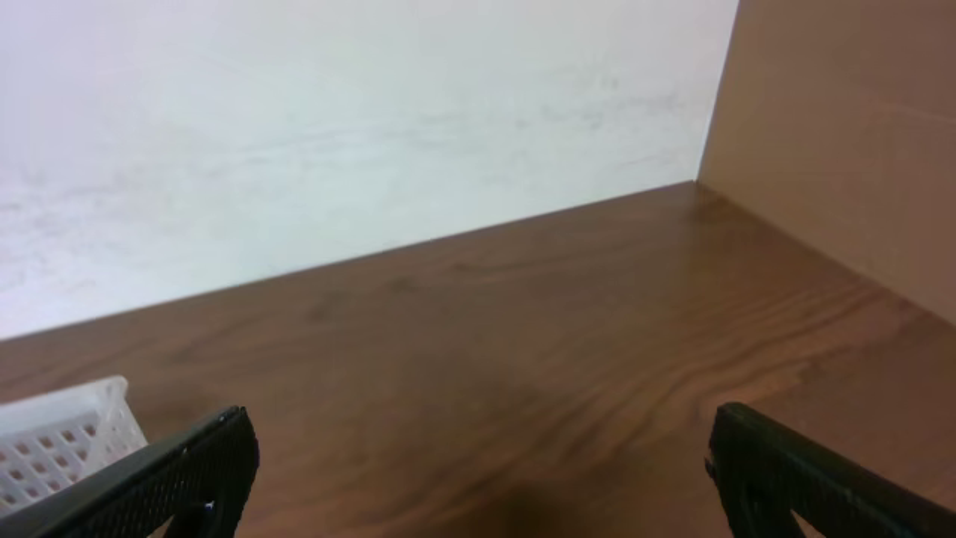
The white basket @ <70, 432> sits 370 millimetres from the gripper's fingertips.
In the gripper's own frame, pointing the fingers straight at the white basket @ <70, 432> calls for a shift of 277 millimetres to the left and 169 millimetres down.
